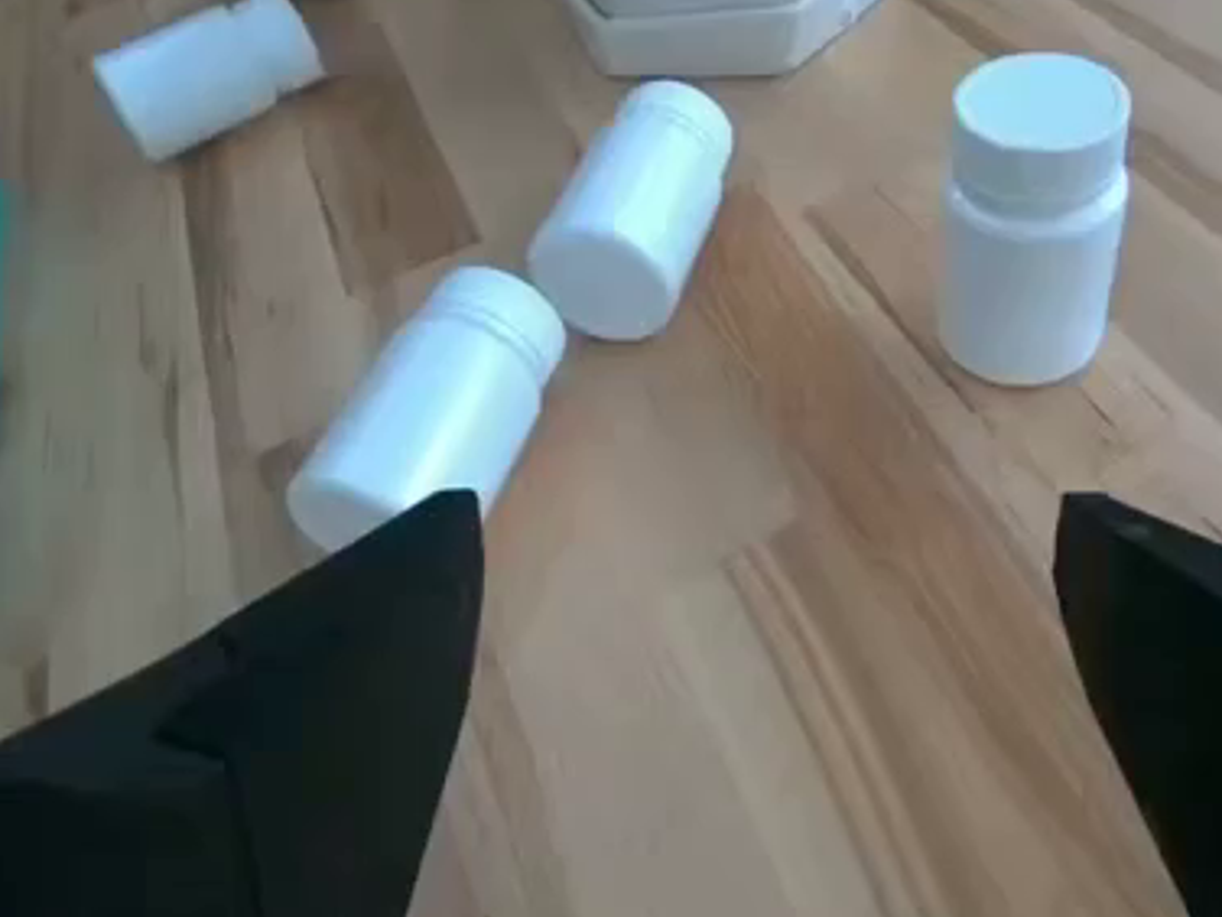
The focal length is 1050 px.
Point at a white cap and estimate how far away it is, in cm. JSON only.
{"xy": [1038, 102], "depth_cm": 21.9}
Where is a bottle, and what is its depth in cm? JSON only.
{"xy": [1038, 173], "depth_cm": 21.1}
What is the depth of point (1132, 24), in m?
0.354
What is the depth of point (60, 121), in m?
0.417
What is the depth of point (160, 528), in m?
0.266
